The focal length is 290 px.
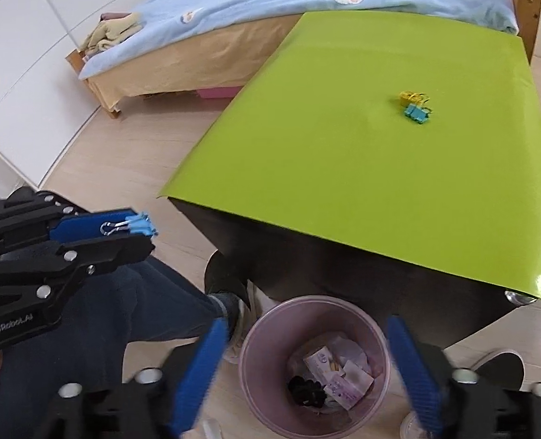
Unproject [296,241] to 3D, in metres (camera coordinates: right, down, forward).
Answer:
(0.025, 0.021, 0.278)

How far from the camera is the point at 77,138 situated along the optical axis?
1667mm

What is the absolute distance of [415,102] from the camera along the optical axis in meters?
0.29

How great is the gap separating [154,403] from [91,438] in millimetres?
24

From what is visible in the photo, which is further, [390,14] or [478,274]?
[390,14]

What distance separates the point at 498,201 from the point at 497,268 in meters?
0.07

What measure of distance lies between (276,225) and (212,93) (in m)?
1.10

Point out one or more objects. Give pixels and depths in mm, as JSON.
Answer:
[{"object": "wastebasket", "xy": [258, 342], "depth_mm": 408}]

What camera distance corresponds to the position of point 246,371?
0.38m

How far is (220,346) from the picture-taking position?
10.7 centimetres

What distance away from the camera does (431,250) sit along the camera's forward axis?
0.21m

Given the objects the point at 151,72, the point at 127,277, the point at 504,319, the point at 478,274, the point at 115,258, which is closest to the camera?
the point at 115,258

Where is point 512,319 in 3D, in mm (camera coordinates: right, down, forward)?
(515, 205, 433)

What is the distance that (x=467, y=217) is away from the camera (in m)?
0.21

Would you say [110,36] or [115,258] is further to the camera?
[110,36]

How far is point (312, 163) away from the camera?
0.964ft

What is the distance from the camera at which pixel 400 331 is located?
0.10m

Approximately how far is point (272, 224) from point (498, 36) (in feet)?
1.96
